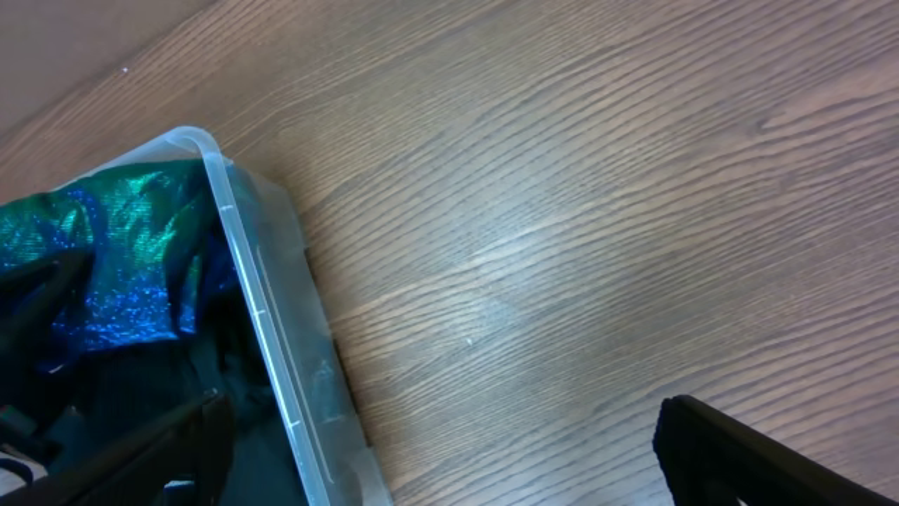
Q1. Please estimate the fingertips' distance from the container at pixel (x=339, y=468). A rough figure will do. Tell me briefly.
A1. 31 centimeters away.

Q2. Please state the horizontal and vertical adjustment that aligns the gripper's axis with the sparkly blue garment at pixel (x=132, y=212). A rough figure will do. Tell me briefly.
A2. Go 23 centimeters left and 4 centimeters down.

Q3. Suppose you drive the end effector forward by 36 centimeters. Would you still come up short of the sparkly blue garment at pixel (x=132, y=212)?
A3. No

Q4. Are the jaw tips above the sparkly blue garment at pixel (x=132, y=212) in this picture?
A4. No.

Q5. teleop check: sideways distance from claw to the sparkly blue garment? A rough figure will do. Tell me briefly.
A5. About 23 centimeters left, I think.

